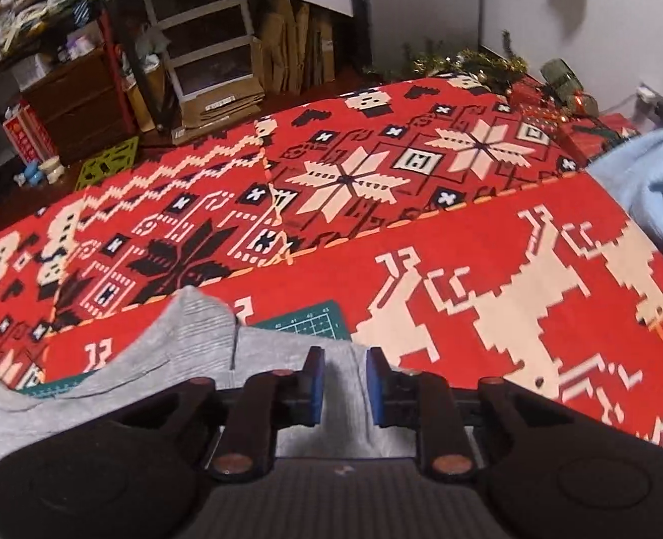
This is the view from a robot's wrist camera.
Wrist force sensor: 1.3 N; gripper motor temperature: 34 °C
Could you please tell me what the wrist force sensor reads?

It reads 1.3 N.

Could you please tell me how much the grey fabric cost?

I'm sorry, but I can't tell its price from a photo.

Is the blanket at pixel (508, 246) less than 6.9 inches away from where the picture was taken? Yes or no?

no

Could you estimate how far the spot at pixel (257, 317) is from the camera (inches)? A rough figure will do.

9

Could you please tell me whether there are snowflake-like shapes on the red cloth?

Yes, there are.

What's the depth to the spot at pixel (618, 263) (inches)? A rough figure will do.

8

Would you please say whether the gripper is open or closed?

It's open, with a gap between the fingertips.

